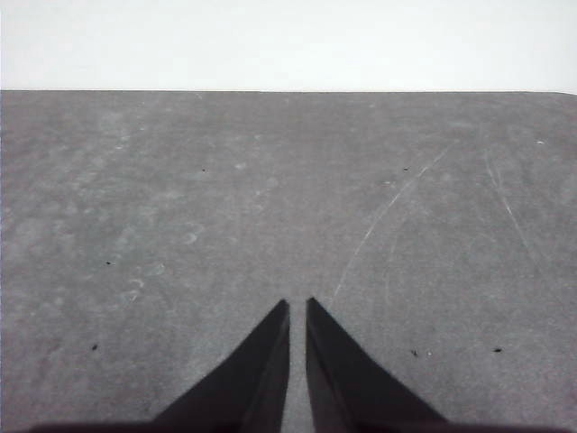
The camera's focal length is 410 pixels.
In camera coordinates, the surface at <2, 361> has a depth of 24 cm.
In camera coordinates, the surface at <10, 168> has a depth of 44 cm.
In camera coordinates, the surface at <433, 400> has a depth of 23 cm.
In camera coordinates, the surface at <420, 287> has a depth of 30 cm.
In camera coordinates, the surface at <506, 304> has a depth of 29 cm.
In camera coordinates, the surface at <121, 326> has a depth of 27 cm.
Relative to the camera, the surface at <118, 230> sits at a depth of 35 cm.
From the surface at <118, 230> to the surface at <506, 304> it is 31 cm.
